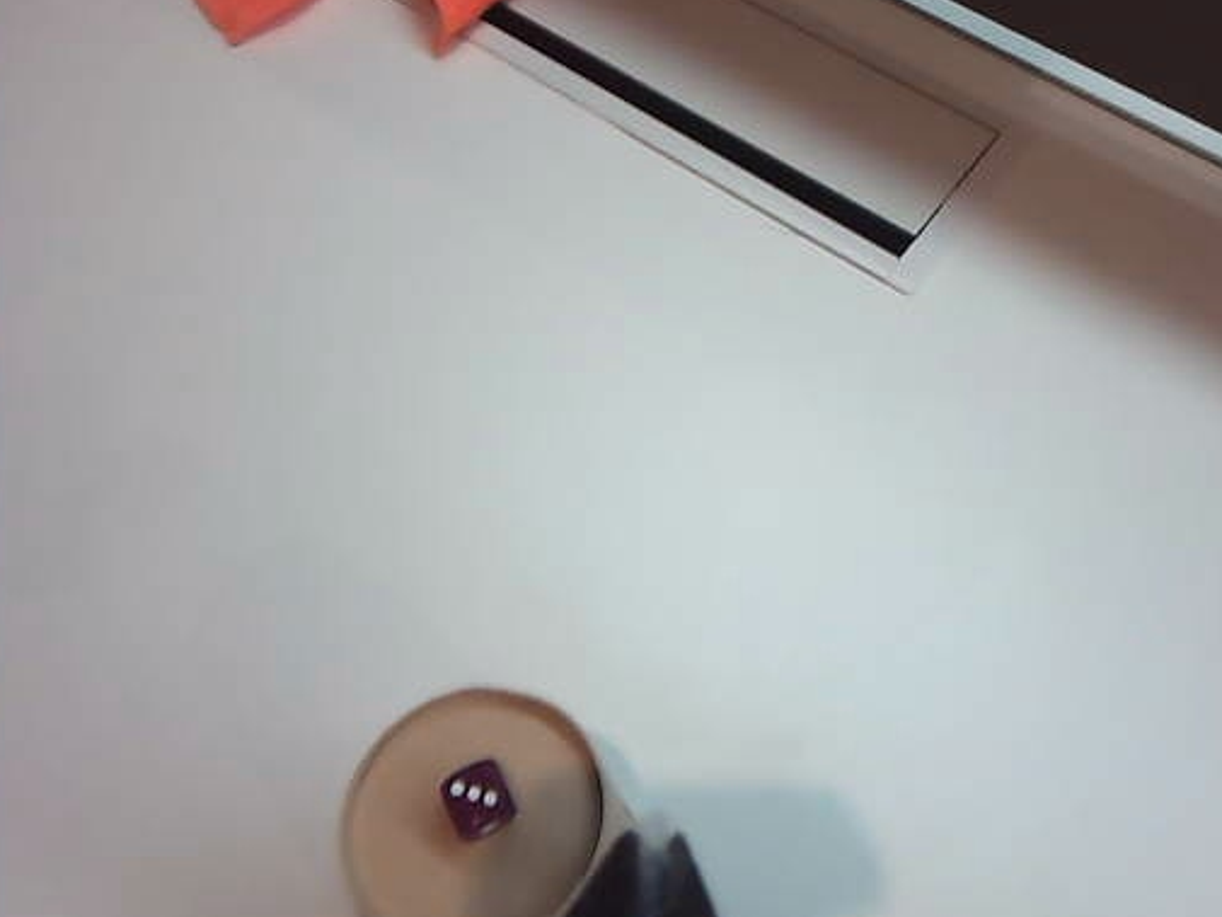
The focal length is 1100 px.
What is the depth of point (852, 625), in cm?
35.7
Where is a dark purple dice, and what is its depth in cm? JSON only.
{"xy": [480, 804], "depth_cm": 22.0}
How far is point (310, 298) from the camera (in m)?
0.40
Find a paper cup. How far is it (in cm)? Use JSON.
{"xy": [458, 913], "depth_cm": 21.6}
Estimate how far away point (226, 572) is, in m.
0.34
